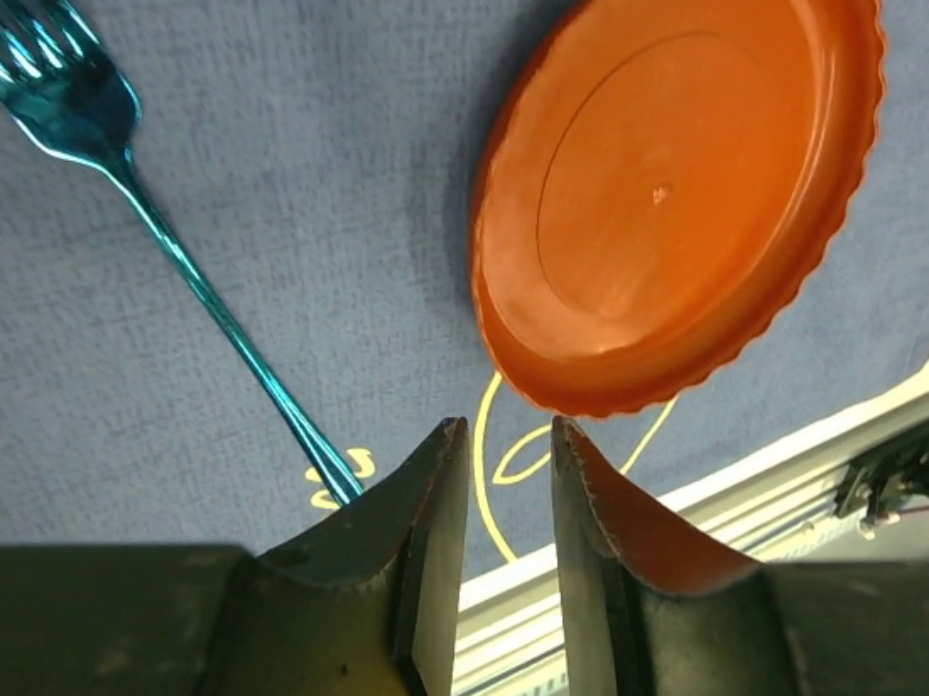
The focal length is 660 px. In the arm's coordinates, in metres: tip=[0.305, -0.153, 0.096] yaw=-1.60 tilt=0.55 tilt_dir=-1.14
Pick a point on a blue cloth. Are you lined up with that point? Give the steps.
Blue cloth: pixel (323, 83)
Spot straight below the gripper: (388, 279)
Gap right in the picture: about -0.011 m
Gap up in the picture: about 0.062 m
Picture right, in the arm's axes = (cos(yaw), sin(yaw)) = (cos(-1.60), sin(-1.60)) = (-0.029, -1.000)
Picture up, in the arm's axes = (-sin(yaw), cos(yaw)) = (1.000, -0.029)
Move = gap right * picture right + gap up * picture up = -0.011 * (-0.029, -1.000) + 0.062 * (1.000, -0.029) = (0.062, 0.009) m
Goal = tip + move = (0.305, -0.153) + (0.062, 0.009) = (0.367, -0.144) m
Length of the move = sqrt(0.062^2 + 0.009^2) = 0.063 m
Lined up (within 0.02 m)? 0.063 >= 0.02, so no
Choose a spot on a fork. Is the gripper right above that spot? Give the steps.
Fork: pixel (46, 66)
Spot straight below the gripper: (388, 279)
Gap right in the picture: about -0.067 m
Gap up in the picture: about 0.073 m
Picture right, in the arm's axes = (cos(yaw), sin(yaw)) = (cos(-1.60), sin(-1.60)) = (-0.029, -1.000)
Picture up, in the arm's axes = (-sin(yaw), cos(yaw)) = (1.000, -0.029)
Move = gap right * picture right + gap up * picture up = -0.067 * (-0.029, -1.000) + 0.073 * (1.000, -0.029) = (0.075, 0.065) m
Goal = tip + move = (0.305, -0.153) + (0.075, 0.065) = (0.380, -0.088) m
Length of the move = sqrt(0.075^2 + 0.065^2) = 0.099 m
Lined up (within 0.02 m)? 0.099 >= 0.02, so no
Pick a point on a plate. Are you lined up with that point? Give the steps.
Plate: pixel (681, 144)
Spot straight below the gripper: (388, 279)
Gap right in the picture: about 0.109 m
Gap up in the picture: about 0.024 m
Picture right, in the arm's axes = (cos(yaw), sin(yaw)) = (cos(-1.60), sin(-1.60)) = (-0.029, -1.000)
Picture up, in the arm's axes = (-sin(yaw), cos(yaw)) = (1.000, -0.029)
Move = gap right * picture right + gap up * picture up = 0.109 * (-0.029, -1.000) + 0.024 * (1.000, -0.029) = (0.021, -0.110) m
Goal = tip + move = (0.305, -0.153) + (0.021, -0.110) = (0.326, -0.263) m
Length of the move = sqrt(0.021^2 + (-0.110)^2) = 0.112 m
Lined up (within 0.02 m)? 0.112 >= 0.02, so no
